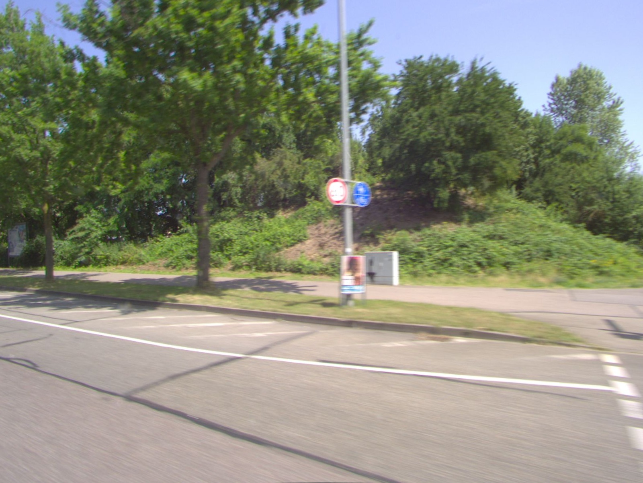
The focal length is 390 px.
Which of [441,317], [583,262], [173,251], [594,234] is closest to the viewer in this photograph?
[441,317]

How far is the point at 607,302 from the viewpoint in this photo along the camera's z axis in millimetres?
9922

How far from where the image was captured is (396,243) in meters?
17.9

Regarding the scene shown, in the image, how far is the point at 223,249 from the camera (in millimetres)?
21894

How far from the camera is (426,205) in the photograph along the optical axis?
19922mm

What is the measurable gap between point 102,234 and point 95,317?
68.9ft

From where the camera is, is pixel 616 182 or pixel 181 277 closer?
pixel 181 277

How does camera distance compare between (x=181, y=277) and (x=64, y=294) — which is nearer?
(x=64, y=294)

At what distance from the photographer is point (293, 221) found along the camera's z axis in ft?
74.0

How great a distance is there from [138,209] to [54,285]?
1413 cm

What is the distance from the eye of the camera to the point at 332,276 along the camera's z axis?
16.5m

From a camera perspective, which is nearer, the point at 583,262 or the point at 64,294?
the point at 64,294

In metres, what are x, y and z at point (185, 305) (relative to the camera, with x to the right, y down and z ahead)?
(-3.66, 1.65, 10.59)

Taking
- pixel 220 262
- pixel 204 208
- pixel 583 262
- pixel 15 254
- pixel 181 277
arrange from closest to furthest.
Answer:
pixel 204 208, pixel 583 262, pixel 181 277, pixel 220 262, pixel 15 254

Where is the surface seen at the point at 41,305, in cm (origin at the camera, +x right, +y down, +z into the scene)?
(-801, 176, 1127)

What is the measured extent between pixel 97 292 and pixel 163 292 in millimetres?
2648

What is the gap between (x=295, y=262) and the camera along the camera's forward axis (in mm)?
18312

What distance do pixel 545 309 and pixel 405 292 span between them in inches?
155

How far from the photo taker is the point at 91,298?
13061 millimetres

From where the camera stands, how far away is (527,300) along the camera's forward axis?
10198 millimetres

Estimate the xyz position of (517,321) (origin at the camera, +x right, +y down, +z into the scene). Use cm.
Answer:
(381, 150, 764)

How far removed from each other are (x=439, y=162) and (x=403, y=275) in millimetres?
6144

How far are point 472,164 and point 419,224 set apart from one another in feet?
12.0
